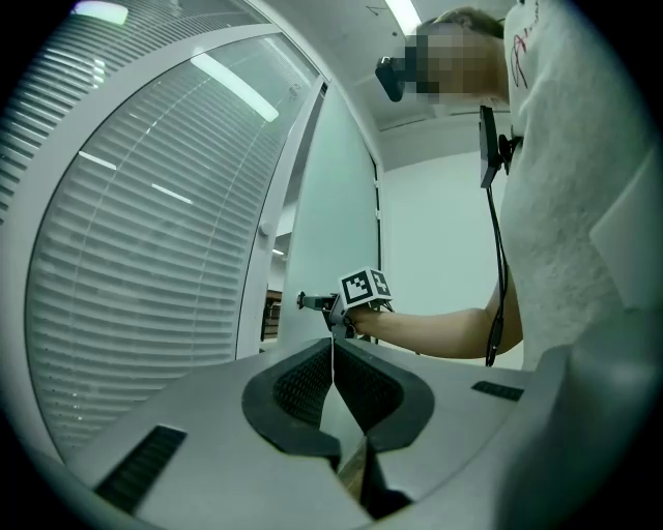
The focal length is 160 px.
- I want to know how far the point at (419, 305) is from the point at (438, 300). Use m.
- About 0.149 metres.
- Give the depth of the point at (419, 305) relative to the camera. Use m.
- 1.063 metres from the camera.
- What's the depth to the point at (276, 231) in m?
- Approximately 0.370 metres.
